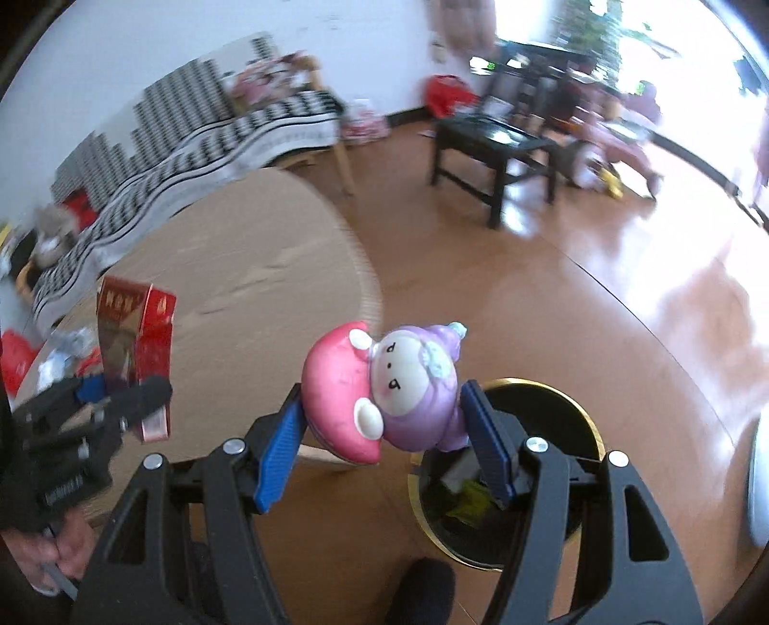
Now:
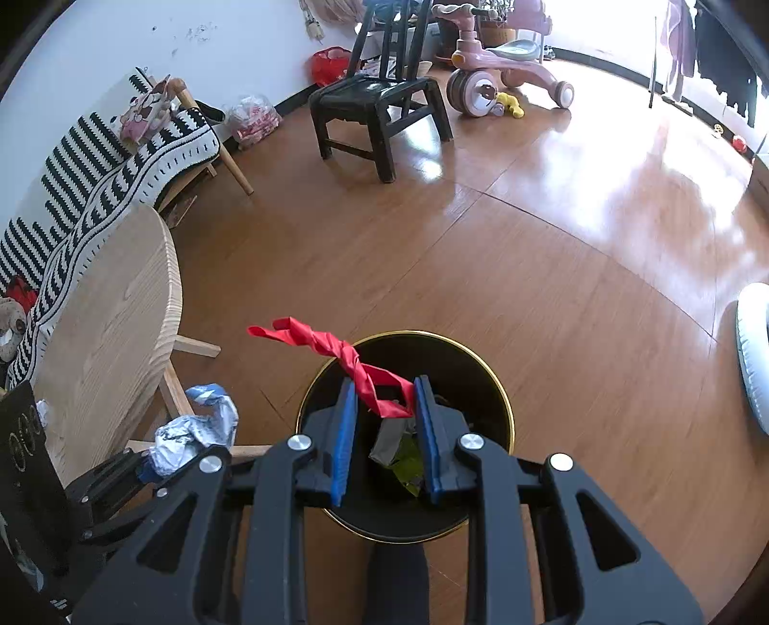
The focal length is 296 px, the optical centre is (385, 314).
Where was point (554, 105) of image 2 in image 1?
[647, 193]
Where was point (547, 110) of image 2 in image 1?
[639, 196]
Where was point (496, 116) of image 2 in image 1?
[596, 191]
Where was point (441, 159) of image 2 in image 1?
[543, 220]
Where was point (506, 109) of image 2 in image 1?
[606, 187]
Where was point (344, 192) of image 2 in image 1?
[449, 223]
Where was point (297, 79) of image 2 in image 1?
[409, 95]
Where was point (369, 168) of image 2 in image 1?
[476, 208]
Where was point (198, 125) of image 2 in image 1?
[323, 111]
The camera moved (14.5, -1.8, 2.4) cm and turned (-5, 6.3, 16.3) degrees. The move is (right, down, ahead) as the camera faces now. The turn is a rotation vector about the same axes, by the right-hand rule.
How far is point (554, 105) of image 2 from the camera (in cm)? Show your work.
Same point in image 1: (647, 193)
Lens distortion: too large to triangulate
Depth by eye ≈ 101.7 cm
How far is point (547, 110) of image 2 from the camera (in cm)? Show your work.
Same point in image 1: (639, 196)
Lens distortion: too large to triangulate
Depth by eye ≈ 99.2 cm
